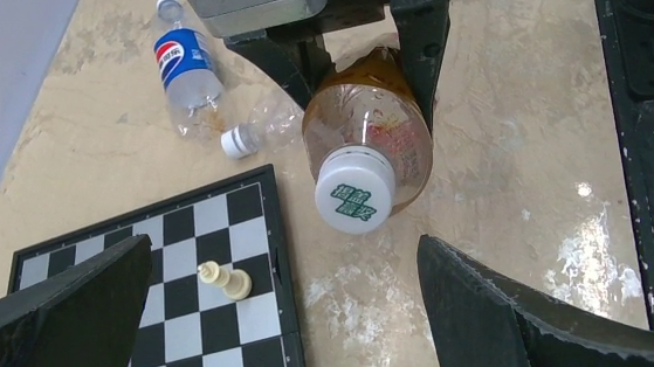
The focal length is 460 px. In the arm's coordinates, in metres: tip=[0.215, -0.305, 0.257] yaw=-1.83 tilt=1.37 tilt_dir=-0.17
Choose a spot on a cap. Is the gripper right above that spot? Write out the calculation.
Cap: pixel (356, 182)
Going straight down, the gripper lands at: (411, 351)
Gap right in the picture ≈ 0.022 m (measured in the arm's xy plane; from this camera angle, the point appears left of the landing spot)
Gap up in the picture ≈ 0.027 m
Picture right, in the arm's axes = (cos(yaw), sin(yaw)) = (cos(-1.83), sin(-1.83)) = (-0.256, -0.967)
Picture up, in the arm's axes = (-sin(yaw), cos(yaw)) = (0.967, -0.256)
Move = gap right × picture right + gap up × picture up = 0.022 × (-0.256, -0.967) + 0.027 × (0.967, -0.256) = (0.020, -0.028) m
Goal = tip + move = (0.215, -0.305) + (0.020, -0.028) = (0.235, -0.333) m
Distance to move = √(0.020² + (-0.028)²) = 0.034 m
Lined up (within 0.02 m)? 0.034 ≥ 0.02, so no
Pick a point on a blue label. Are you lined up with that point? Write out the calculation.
Blue label: pixel (181, 53)
Going straight down, the gripper lands at: (411, 351)
Gap right in the picture ≈ -0.204 m
Gap up in the picture ≈ 0.309 m
Picture right, in the arm's axes = (cos(yaw), sin(yaw)) = (cos(-1.83), sin(-1.83)) = (-0.256, -0.967)
Picture up, in the arm's axes = (-sin(yaw), cos(yaw)) = (0.967, -0.256)
Move = gap right × picture right + gap up × picture up = -0.204 × (-0.256, -0.967) + 0.309 × (0.967, -0.256) = (0.351, 0.118) m
Goal = tip + move = (0.215, -0.305) + (0.351, 0.118) = (0.566, -0.187) m
Distance to move = √(0.351² + 0.118²) = 0.370 m
Lined up (within 0.02 m)? 0.370 ≥ 0.02, so no
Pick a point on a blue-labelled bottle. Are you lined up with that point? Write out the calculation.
Blue-labelled bottle: pixel (195, 91)
Going straight down, the gripper lands at: (411, 351)
Gap right in the picture ≈ -0.187 m
Gap up in the picture ≈ 0.259 m
Picture right, in the arm's axes = (cos(yaw), sin(yaw)) = (cos(-1.83), sin(-1.83)) = (-0.256, -0.967)
Picture up, in the arm's axes = (-sin(yaw), cos(yaw)) = (0.967, -0.256)
Move = gap right × picture right + gap up × picture up = -0.187 × (-0.256, -0.967) + 0.259 × (0.967, -0.256) = (0.298, 0.115) m
Goal = tip + move = (0.215, -0.305) + (0.298, 0.115) = (0.513, -0.190) m
Distance to move = √(0.298² + 0.115²) = 0.319 m
Lined up (within 0.02 m)? 0.319 ≥ 0.02, so no
